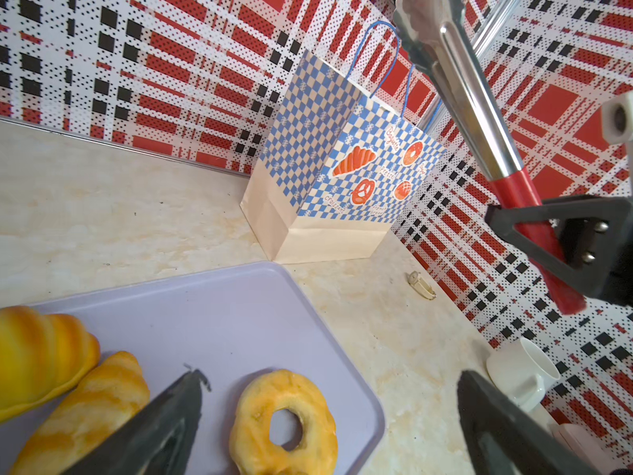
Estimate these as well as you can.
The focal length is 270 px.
The actual distance between the spot at (79,378) and the spot at (139,245) is close to 17.5 cm.
The spot at (207,195) appears at a camera distance of 50.1 cm.
Behind the spot at (34,139), at a greater camera distance, sits the spot at (199,79), by 11.9 cm.
Looking through the camera, the spot at (110,70) is about 45.5 cm away.
